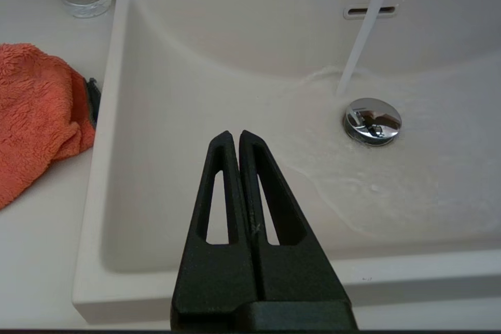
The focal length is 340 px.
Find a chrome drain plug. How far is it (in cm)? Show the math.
Location: (372, 121)
Endpoints: (344, 111), (398, 132)
Apparent size = √((398 − 344)² + (132 − 111)²) = 58 px
Actual size ≈ 6.7 cm
Distance = focal length × actual size / apparent size = 340 × 6.7 / 58 = 39.3 cm
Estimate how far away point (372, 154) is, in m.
0.40
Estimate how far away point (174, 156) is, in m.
0.35
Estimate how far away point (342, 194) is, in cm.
36.3
